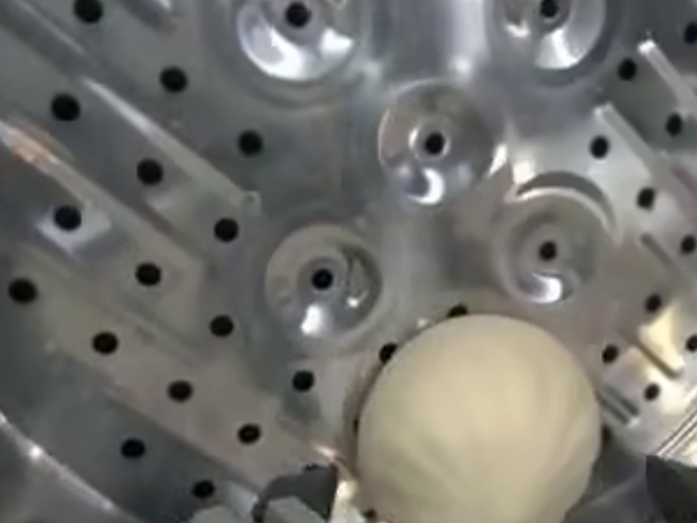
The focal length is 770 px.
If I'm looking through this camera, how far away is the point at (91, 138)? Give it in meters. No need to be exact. approximately 0.21 m
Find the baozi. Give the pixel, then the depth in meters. (479, 431), 0.23 m
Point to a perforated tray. (414, 140)
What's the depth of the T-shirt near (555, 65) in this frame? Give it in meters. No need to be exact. T-shirt not found
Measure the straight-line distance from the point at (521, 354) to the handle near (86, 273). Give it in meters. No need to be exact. not found
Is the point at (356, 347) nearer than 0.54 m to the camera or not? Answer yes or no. yes
